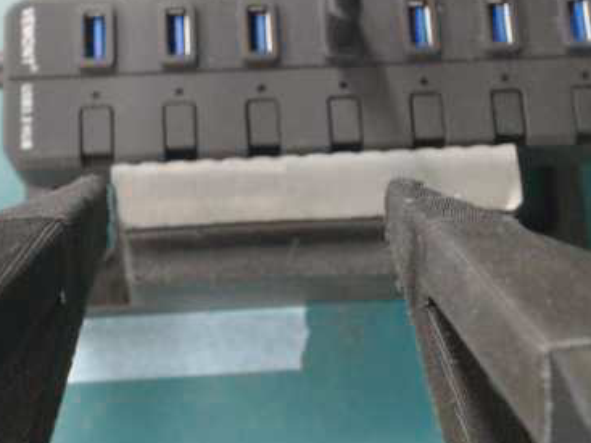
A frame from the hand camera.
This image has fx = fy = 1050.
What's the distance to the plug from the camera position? 24.7 centimetres
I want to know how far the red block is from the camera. This image doesn't seem to have a red block in it.
